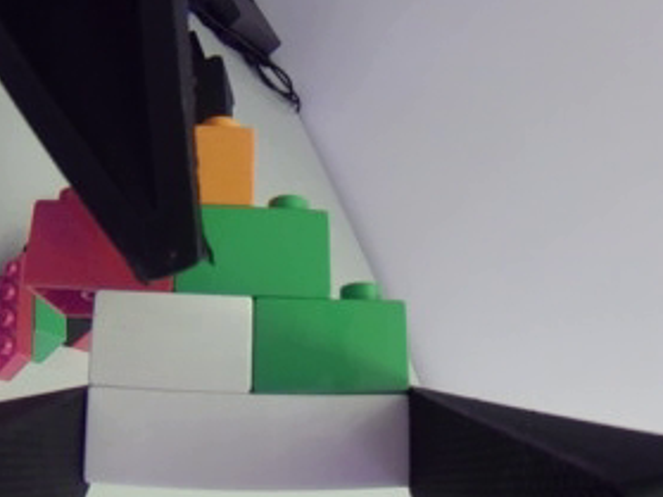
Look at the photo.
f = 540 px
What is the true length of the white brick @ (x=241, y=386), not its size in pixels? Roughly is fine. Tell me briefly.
Best guess, 34 mm.

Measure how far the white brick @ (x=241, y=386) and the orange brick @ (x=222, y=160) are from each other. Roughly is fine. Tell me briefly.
Close to 50 mm.

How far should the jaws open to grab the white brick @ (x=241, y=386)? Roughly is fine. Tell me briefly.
roughly 20 mm

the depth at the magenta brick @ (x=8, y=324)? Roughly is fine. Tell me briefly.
Around 252 mm.

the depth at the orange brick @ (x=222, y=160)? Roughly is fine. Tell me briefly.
122 mm from the camera.

